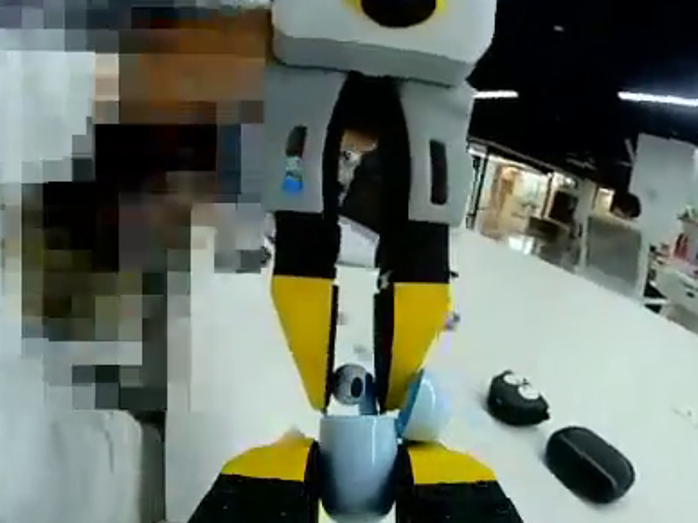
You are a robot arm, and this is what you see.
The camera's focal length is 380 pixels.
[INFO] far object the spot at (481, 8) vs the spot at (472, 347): the spot at (472, 347)
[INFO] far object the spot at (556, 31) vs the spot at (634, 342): the spot at (556, 31)
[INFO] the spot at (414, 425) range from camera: 9.8cm
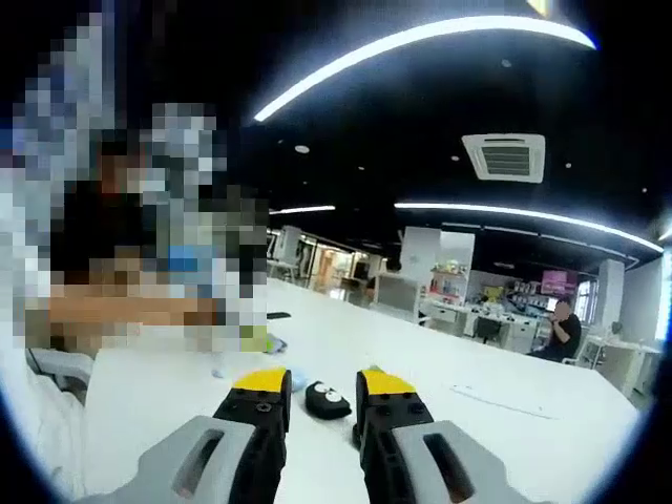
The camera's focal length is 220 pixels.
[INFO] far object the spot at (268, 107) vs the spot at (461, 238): the spot at (461, 238)
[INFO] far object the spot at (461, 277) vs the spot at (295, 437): the spot at (461, 277)
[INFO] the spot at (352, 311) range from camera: 109.9cm
